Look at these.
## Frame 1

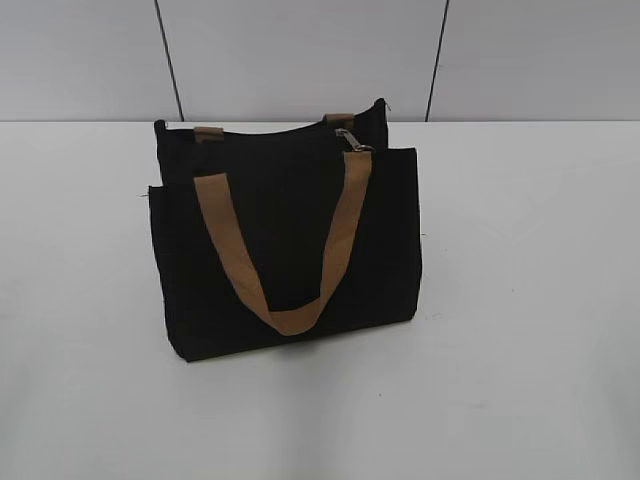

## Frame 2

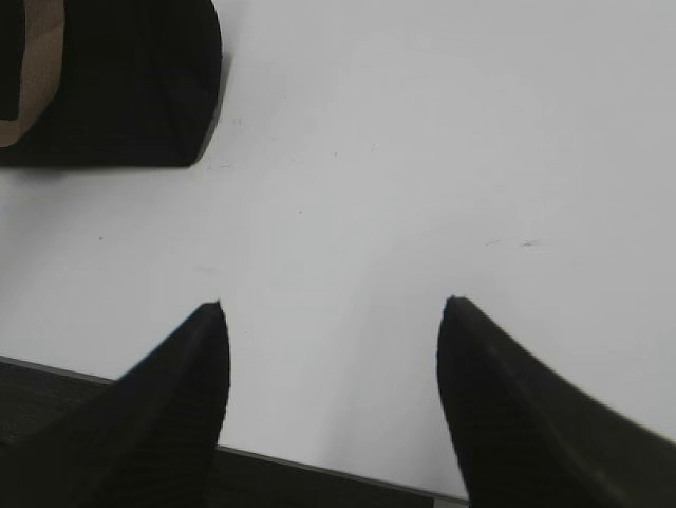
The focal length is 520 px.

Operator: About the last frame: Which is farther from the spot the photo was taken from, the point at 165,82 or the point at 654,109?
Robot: The point at 654,109
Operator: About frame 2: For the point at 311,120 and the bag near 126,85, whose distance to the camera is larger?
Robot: The point at 311,120
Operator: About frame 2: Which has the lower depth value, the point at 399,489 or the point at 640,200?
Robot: The point at 399,489
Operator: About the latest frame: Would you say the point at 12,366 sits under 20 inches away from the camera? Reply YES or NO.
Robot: YES
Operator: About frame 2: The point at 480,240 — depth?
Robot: About 15.1 inches
